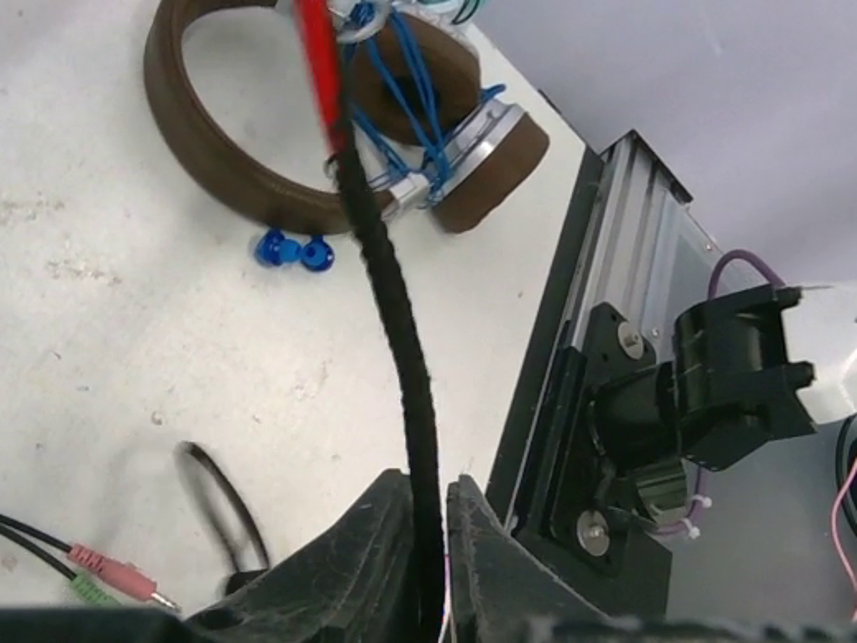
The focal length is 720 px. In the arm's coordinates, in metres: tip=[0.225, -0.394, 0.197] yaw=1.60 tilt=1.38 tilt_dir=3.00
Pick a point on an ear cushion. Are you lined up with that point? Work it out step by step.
Ear cushion: pixel (455, 75)
Where the gripper would land if lowered vertically: (139, 593)
Offset right in the picture ~ 0.092 m
Offset up in the picture ~ 0.283 m
Picture right, in the arm's axes = (cos(yaw), sin(yaw)) = (cos(1.60), sin(1.60)) = (-0.029, 1.000)
Picture up, in the arm's axes = (-sin(yaw), cos(yaw)) = (-1.000, -0.029)
Move = offset right * picture right + offset up * picture up = 0.092 * (-0.029, 1.000) + 0.283 * (-1.000, -0.029) = (-0.286, 0.084) m
New position = tip + move = (0.225, -0.394) + (-0.286, 0.084) = (-0.061, -0.310) m
Length of the move = sqrt((-0.286)**2 + 0.084**2) = 0.298 m
Lined up (within 0.02 m)? 0.298 >= 0.02, so no
